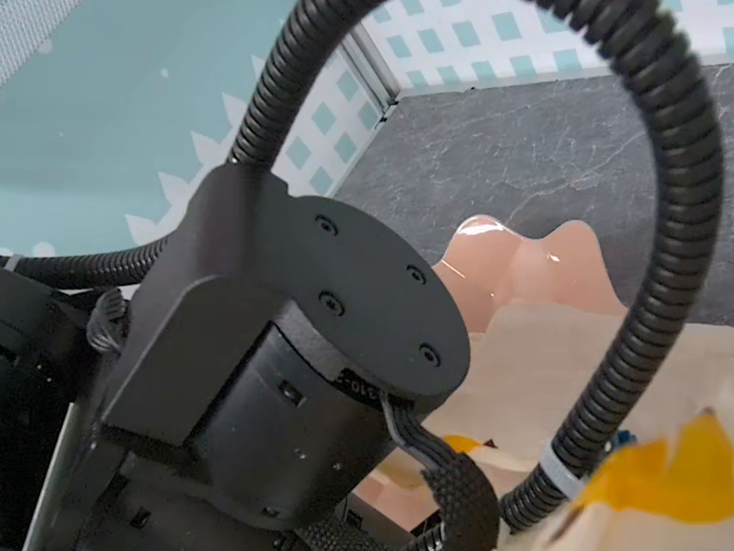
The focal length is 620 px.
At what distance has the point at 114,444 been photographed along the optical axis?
0.139 metres

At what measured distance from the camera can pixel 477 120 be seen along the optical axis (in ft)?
2.325

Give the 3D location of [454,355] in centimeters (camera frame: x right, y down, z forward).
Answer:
(2.1, 1.8, 14.5)

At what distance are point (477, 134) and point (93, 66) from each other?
408 mm

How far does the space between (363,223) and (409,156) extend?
0.604 meters

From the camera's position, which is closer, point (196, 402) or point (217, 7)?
point (196, 402)

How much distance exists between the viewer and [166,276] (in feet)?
0.444

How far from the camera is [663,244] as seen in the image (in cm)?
8.9

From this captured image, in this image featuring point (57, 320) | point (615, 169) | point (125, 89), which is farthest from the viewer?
point (125, 89)

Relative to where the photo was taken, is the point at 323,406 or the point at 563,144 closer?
the point at 323,406

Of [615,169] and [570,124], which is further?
[570,124]

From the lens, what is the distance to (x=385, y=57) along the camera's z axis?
34.92 inches

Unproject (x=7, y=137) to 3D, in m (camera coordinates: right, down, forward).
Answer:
(-0.350, -0.121, 0.658)

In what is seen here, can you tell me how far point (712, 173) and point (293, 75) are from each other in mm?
65

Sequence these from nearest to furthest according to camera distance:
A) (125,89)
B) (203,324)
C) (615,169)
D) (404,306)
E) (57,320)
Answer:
(203,324) < (404,306) < (57,320) < (615,169) < (125,89)

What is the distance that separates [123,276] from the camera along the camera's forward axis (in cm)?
18.3

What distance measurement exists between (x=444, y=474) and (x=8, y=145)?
26.38 inches

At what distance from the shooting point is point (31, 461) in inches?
5.92

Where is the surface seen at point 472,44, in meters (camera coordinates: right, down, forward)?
(0.127, -0.248, 0.765)

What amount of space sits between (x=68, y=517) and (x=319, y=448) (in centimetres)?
6.3

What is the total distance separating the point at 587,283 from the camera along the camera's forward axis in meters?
0.406

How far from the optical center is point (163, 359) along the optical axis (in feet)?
0.422

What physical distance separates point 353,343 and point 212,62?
2.351 feet
